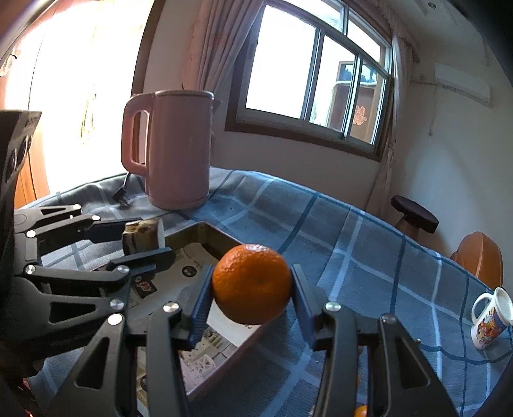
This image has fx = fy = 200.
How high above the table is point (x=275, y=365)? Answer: It's 0.0 centimeters up.
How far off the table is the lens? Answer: It's 18.2 centimeters up.
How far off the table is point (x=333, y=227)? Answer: Its height is 2.9 centimeters.
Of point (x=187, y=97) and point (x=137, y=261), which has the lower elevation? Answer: It's point (x=137, y=261).
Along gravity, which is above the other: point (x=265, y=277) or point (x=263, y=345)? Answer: It's point (x=265, y=277).
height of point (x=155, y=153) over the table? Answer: Its height is 10.0 centimeters.
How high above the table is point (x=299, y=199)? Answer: It's 4.4 centimeters up.
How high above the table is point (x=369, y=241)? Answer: Its height is 3.3 centimeters.
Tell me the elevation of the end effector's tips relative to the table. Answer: I'd estimate 8.7 centimeters.
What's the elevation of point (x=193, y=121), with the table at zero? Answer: Its height is 16.2 centimeters.
